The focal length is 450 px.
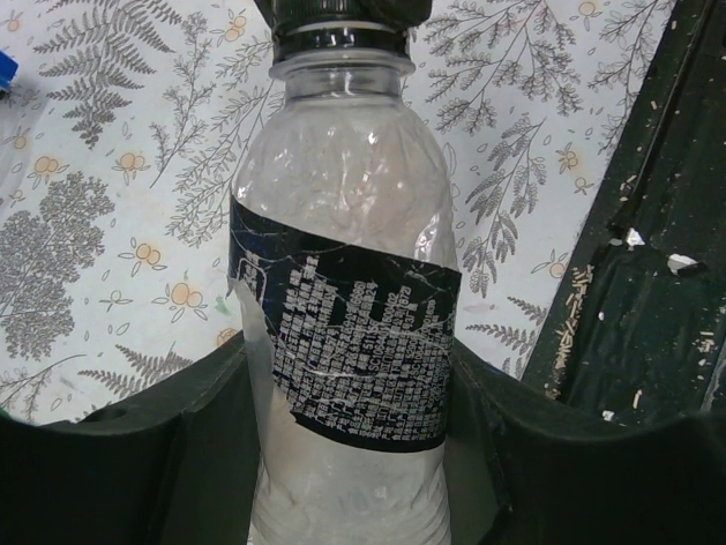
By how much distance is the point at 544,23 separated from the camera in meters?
0.272

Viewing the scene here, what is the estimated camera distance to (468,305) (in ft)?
0.821

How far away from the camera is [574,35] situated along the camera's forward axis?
26.9 cm

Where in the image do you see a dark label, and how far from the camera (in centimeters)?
(354, 331), 8.9 centimeters

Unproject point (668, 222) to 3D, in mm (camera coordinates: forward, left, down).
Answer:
(252, -170, -28)

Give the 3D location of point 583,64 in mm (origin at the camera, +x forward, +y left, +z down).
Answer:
(266, -129, -122)

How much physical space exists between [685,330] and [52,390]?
361 millimetres

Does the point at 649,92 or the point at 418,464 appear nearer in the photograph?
the point at 418,464

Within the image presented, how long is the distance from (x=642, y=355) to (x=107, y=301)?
12.09 inches

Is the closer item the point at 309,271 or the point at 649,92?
the point at 309,271

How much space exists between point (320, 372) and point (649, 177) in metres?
0.250

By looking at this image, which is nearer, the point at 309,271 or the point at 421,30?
the point at 309,271

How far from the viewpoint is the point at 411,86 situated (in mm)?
273

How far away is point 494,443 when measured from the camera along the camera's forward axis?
7.8 centimetres

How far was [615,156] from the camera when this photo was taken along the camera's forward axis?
0.259 metres

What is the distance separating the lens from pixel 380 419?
9.3 centimetres

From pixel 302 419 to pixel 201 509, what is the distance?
0.025 metres

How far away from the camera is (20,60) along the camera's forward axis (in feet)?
0.995
